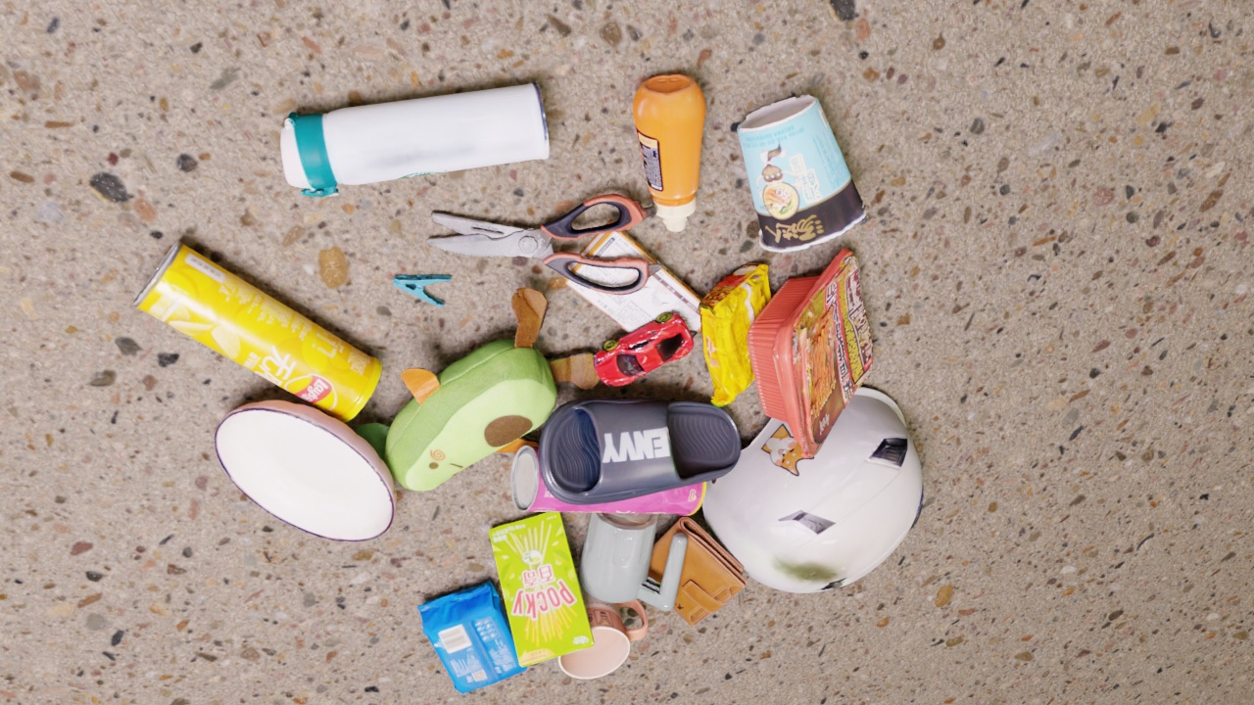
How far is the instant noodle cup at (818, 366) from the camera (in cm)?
93.9
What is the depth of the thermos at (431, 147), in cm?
77.9
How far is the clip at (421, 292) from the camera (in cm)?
87.3
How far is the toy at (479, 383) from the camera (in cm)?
90.5
